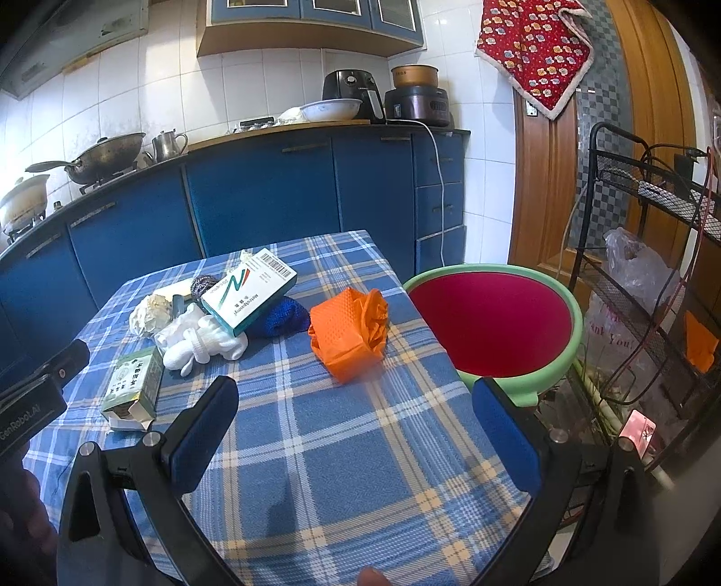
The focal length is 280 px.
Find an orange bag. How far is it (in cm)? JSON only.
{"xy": [346, 330], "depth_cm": 20.3}
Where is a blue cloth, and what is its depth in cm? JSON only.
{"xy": [286, 318], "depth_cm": 25.9}
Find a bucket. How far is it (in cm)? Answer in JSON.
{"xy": [509, 324], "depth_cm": 40.9}
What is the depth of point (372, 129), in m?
0.849
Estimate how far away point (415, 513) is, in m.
0.118
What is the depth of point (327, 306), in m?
0.228
